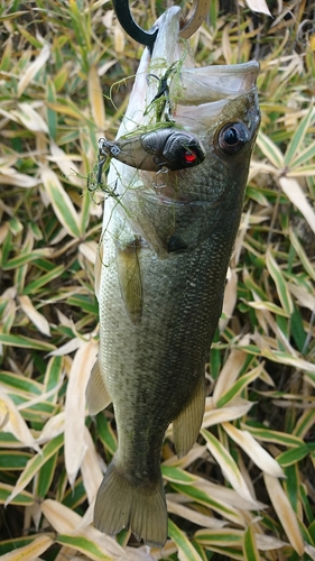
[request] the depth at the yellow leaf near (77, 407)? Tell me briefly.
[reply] Depth: 66.7 cm.
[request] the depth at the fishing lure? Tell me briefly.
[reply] Depth: 40.3 cm.
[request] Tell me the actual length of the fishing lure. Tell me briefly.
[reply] Roughly 5.6 cm at its longest.
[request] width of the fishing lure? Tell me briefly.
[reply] Something like 2.2 cm.
